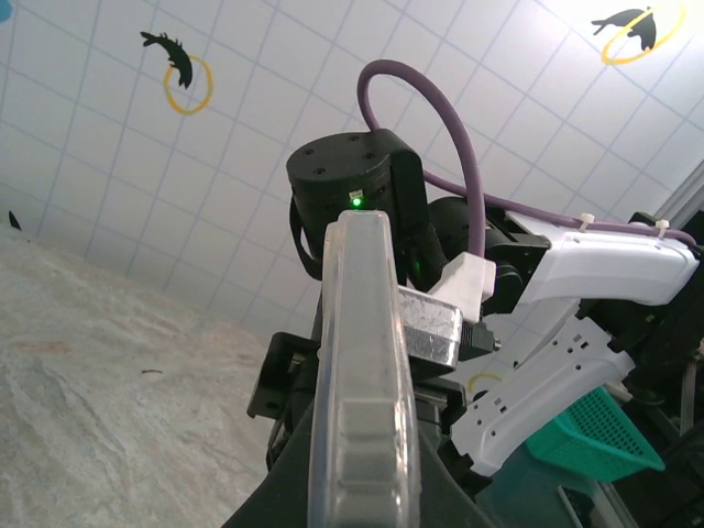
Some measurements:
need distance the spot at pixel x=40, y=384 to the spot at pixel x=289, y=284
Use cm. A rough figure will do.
38
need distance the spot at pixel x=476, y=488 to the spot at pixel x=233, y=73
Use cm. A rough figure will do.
61
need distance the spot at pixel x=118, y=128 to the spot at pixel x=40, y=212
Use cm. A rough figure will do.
20
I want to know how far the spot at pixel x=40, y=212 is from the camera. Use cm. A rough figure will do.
68
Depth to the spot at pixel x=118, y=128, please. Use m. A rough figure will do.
0.63
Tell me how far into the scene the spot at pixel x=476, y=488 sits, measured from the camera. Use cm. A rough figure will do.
46
